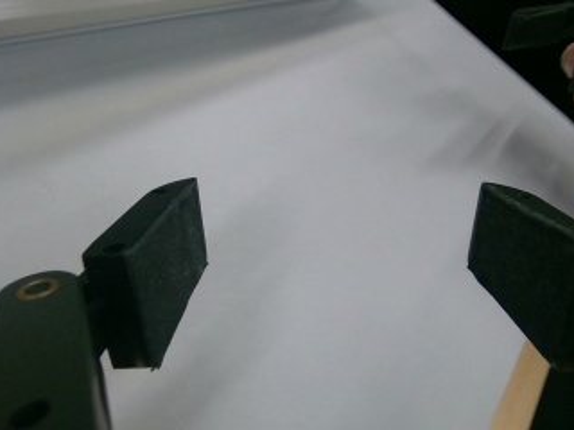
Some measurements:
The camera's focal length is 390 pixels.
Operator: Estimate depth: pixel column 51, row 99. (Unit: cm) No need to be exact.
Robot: About 19 cm.
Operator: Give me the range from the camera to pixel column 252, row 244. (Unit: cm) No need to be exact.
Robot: Looks like 19 cm.
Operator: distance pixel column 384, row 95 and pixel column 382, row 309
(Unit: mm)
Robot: Around 185 mm.
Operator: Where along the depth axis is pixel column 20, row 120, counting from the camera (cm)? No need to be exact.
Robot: That's 18 cm.
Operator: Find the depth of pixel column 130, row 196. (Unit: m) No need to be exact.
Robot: The depth is 0.18 m.
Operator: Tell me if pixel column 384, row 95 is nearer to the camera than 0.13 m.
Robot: no
